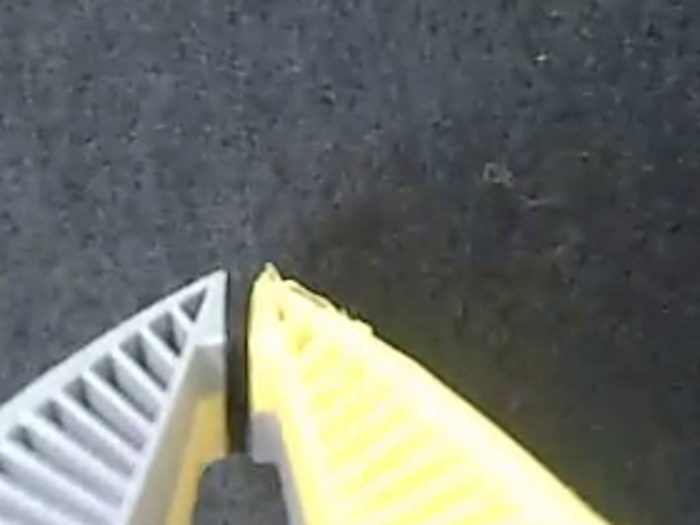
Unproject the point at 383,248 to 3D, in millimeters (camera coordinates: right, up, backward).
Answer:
(4, 2, -140)

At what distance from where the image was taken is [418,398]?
107mm

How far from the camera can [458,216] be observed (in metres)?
0.139

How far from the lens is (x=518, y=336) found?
139mm

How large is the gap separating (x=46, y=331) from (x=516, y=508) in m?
0.072

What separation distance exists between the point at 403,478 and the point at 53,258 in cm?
6.3

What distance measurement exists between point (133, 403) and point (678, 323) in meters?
0.065

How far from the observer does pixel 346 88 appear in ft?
0.457

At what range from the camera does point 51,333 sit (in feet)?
0.472

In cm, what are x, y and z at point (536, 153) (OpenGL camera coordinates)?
(2.2, 1.3, -13.8)

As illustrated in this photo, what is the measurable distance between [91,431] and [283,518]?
0.044 metres

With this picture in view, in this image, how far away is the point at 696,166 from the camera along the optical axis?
136mm

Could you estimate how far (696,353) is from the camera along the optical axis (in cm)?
13.7

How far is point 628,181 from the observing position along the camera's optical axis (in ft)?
0.449

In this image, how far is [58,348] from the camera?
14.4 cm

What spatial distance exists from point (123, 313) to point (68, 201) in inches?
0.63

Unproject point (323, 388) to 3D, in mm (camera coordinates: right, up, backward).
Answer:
(-3, -12, -111)

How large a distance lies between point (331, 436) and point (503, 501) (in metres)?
0.017
